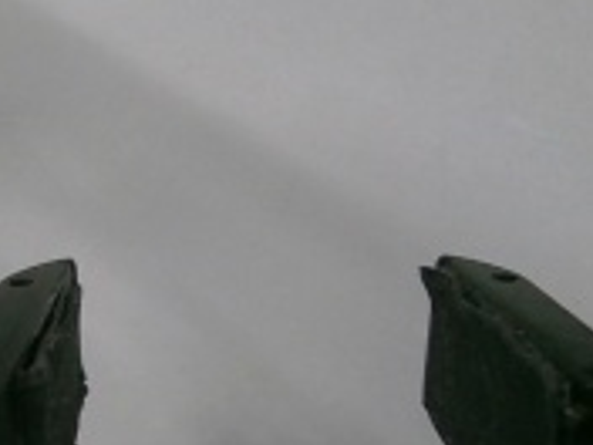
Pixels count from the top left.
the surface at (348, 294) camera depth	7 inches.
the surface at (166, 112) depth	8 inches.
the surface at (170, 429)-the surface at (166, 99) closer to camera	The surface at (170, 429).
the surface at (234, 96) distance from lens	8 inches.
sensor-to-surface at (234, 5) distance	9 inches.
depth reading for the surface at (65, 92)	8 inches.
